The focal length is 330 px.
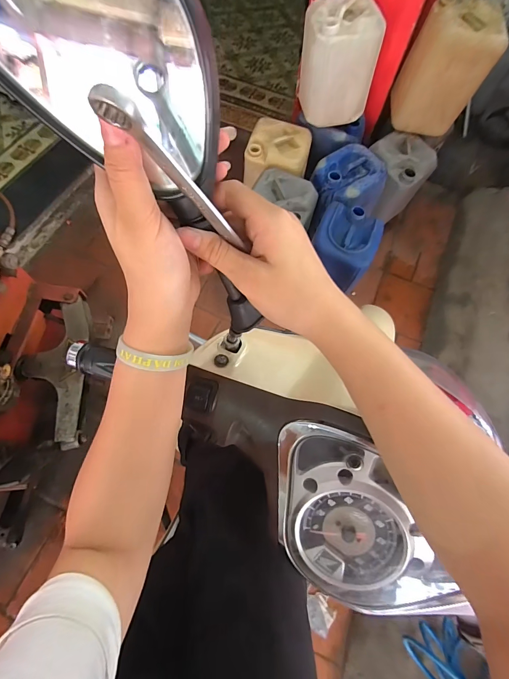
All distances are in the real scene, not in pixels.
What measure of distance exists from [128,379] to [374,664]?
134.9 centimetres

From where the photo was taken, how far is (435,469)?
0.20 meters

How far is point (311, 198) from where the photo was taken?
1335mm

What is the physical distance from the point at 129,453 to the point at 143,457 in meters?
0.01

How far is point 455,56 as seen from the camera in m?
1.26

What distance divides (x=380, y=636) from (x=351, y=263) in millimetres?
1218

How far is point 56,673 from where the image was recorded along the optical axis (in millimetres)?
193

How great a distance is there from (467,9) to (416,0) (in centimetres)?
22.7

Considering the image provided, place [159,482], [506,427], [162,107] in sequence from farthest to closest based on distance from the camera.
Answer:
[506,427] → [159,482] → [162,107]

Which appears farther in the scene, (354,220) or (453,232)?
(453,232)

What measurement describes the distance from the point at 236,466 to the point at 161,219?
337 millimetres

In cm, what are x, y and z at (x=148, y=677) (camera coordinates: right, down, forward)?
(-10.5, 33.5, 33.8)

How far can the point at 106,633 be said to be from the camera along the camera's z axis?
0.753ft

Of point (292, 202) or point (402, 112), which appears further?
point (402, 112)

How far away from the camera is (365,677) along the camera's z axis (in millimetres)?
1046

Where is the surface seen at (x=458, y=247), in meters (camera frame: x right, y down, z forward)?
(1.112, -0.503, 1.788)

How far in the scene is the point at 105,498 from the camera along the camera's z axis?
0.26m

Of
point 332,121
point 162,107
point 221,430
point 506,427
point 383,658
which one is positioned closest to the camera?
point 162,107

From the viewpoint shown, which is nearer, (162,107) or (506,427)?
(162,107)

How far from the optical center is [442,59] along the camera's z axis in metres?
1.28

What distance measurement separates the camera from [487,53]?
1227 mm

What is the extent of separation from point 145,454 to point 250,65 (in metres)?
2.85

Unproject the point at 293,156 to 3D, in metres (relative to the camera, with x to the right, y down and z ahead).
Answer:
(0.172, -0.800, 1.426)
